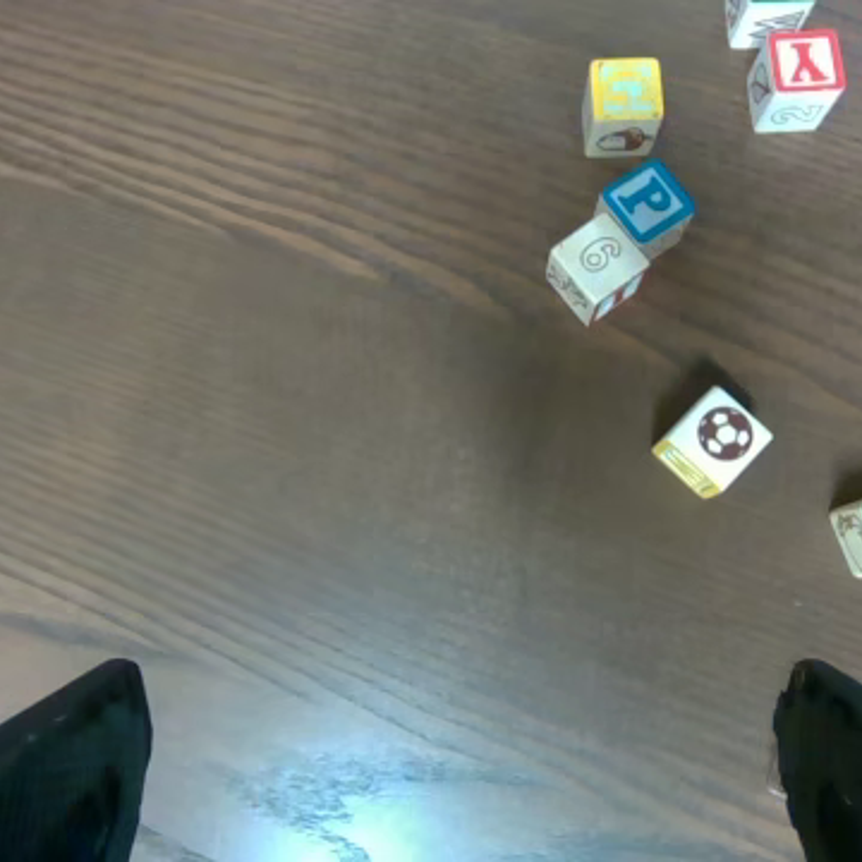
If every pixel's y were replaced by height minus y, which side would the blue-lettered cube at [645, 199] land on, left or right? right
Which side of the yellow-topped cube at [623, 99] would you tap to send it away from the middle of the picture, right or left? left
